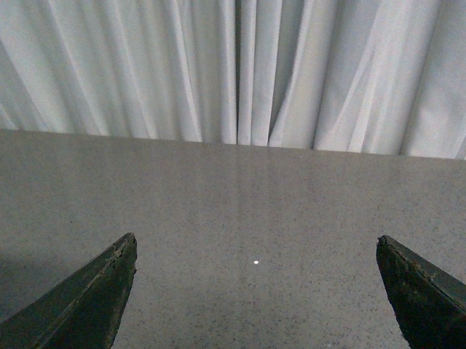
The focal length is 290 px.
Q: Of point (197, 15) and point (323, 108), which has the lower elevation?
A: Point (323, 108)
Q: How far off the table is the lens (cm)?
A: 29.6cm
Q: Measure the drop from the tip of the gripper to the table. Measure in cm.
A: 22.3cm
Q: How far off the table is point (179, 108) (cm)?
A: 8.2cm
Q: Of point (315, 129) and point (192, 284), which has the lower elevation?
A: Point (192, 284)
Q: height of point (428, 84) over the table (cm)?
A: 15.1cm
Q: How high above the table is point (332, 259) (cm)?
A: 0.0cm
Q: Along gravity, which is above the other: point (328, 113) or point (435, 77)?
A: Point (435, 77)
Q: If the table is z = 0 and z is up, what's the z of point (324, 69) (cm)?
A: 17.1cm
